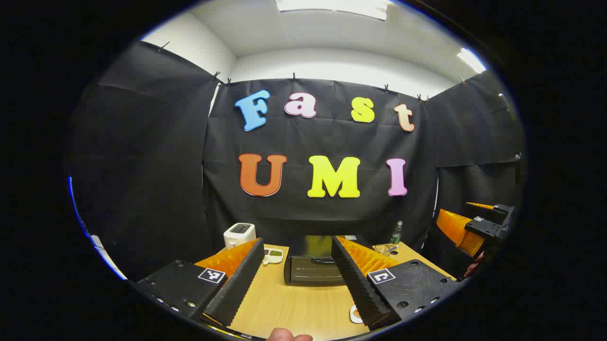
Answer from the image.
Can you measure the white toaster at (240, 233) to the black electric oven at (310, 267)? Around 0.341 m.
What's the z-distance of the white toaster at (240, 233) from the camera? Roughly 0.550 m from the viewpoint.
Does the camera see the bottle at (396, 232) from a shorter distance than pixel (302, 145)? yes
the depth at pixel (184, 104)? The depth is 0.600 m.
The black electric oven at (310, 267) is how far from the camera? It's about 0.372 m away.
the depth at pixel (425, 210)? Close to 0.764 m.
